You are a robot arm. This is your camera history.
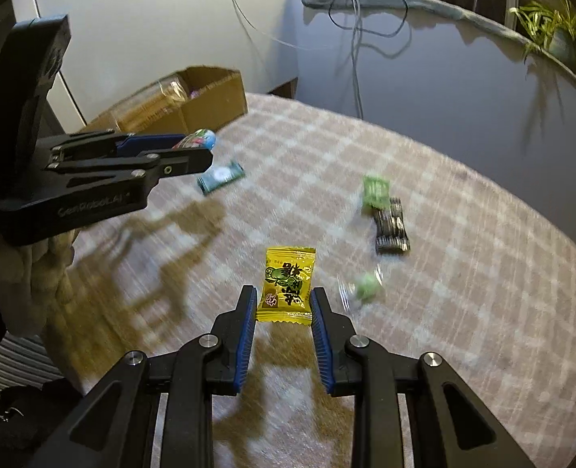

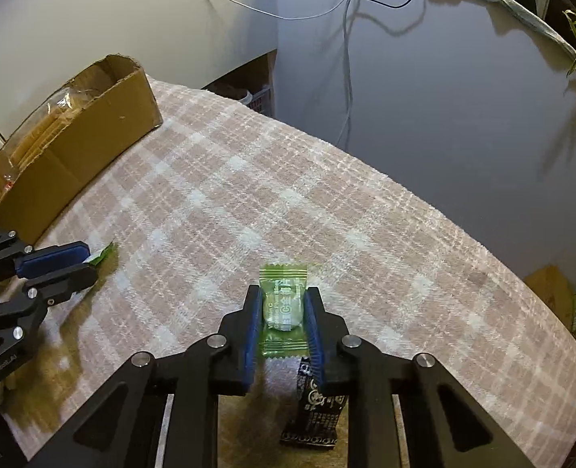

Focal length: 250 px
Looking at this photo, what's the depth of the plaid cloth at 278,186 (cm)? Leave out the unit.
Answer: 16.0
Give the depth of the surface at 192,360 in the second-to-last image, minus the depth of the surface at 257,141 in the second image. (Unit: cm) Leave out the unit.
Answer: -11.5
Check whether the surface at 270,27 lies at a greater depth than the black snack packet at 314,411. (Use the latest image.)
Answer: yes
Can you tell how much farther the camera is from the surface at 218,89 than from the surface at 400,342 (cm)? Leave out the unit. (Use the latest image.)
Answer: 47.8
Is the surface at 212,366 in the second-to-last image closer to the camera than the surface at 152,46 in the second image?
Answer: yes
